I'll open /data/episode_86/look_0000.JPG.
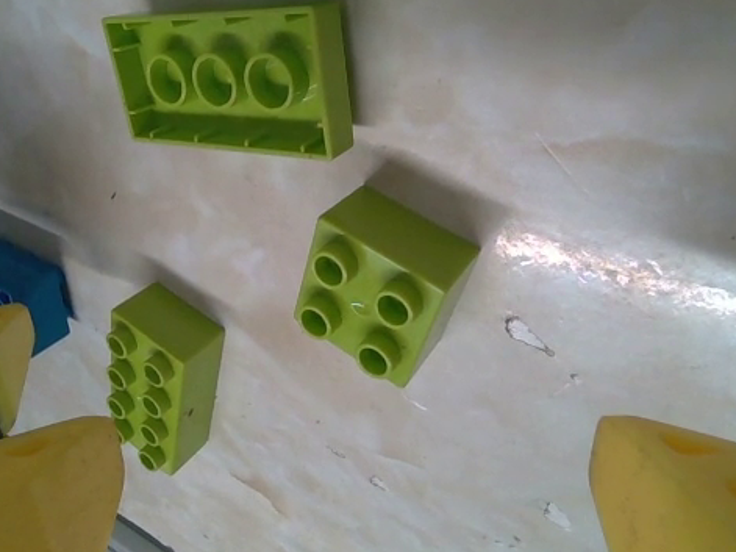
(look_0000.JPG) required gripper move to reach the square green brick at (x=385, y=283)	1cm right; 0cm up; 4cm forward.
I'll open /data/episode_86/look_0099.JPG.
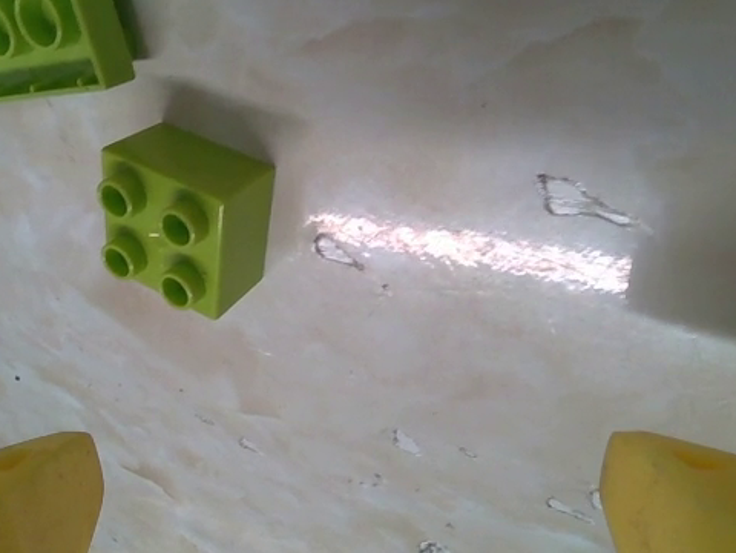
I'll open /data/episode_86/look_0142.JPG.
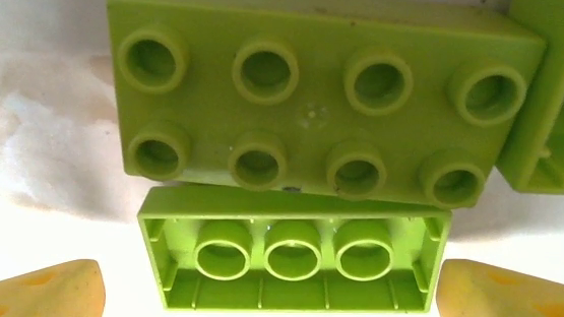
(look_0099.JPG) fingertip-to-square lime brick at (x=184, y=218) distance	6cm.
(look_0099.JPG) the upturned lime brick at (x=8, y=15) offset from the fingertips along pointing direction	7cm.
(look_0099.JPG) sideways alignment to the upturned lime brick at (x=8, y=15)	7cm left.
